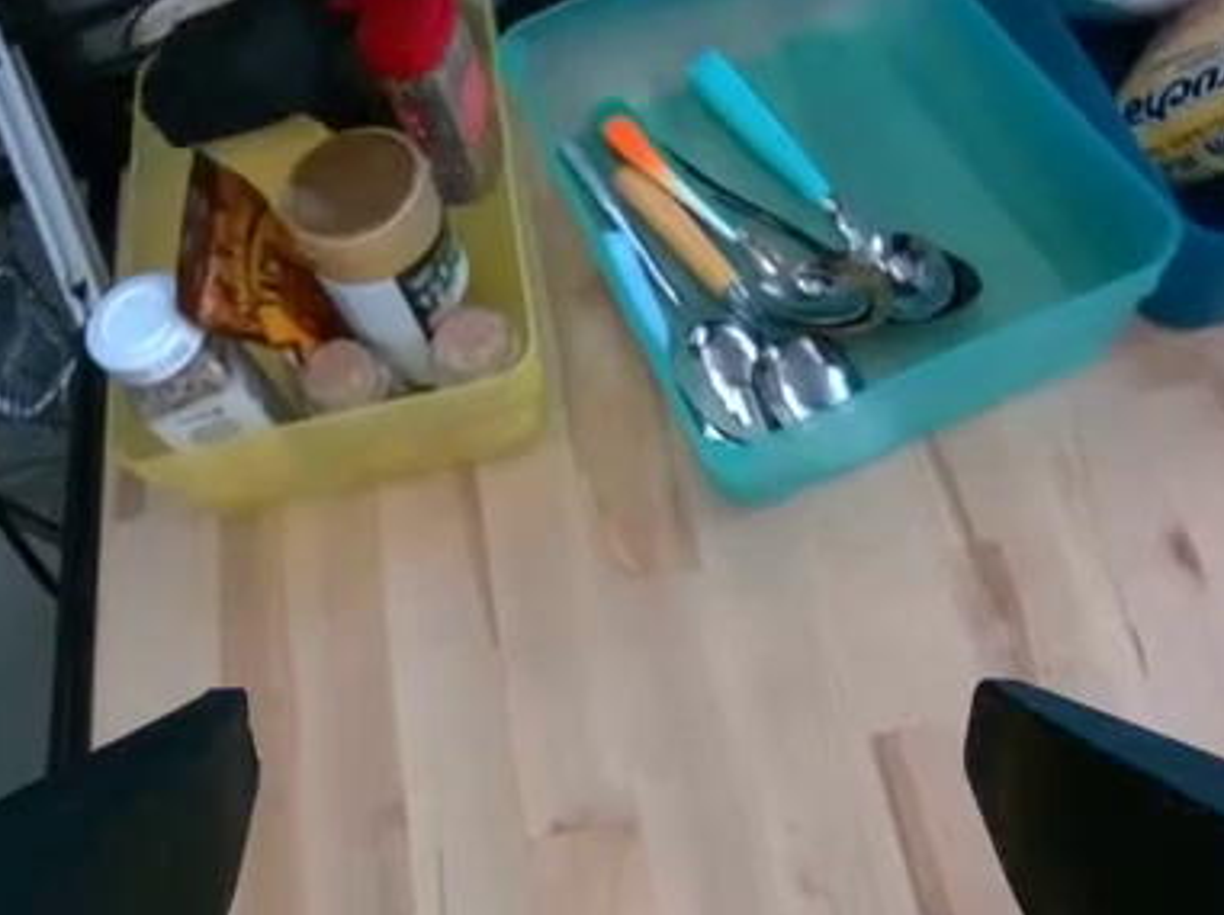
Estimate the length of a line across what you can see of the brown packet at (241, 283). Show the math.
Physical size ≈ 6.9 cm
Edges: (187, 196), (284, 351)
Size in pixels = √((284 − 187)² + (351 − 196)²) = 183 px
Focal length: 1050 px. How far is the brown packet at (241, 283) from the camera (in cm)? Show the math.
Depth = focal length × physical size ÷ size in pixels = 1050 × 6.9 ÷ 183 = 39.6 cm
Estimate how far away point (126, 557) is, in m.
0.490
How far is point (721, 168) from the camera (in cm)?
49.8
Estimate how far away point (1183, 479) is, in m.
0.391
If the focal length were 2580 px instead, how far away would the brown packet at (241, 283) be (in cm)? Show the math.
Depth = focal length × physical size ÷ size in pixels = 2580 × 6.9 ÷ 183 = 97.3 cm
